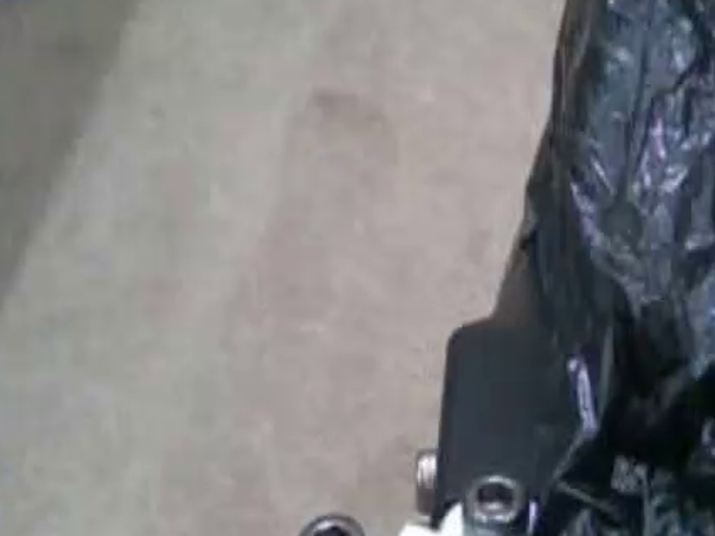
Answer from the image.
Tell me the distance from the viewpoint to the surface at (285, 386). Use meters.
It's 0.50 m away.
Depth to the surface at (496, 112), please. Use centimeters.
The surface at (496, 112) sits about 57 cm away.
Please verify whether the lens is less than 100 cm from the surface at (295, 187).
Yes
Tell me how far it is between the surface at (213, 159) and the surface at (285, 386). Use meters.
Somewhere around 0.14 m.
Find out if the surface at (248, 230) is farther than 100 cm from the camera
No
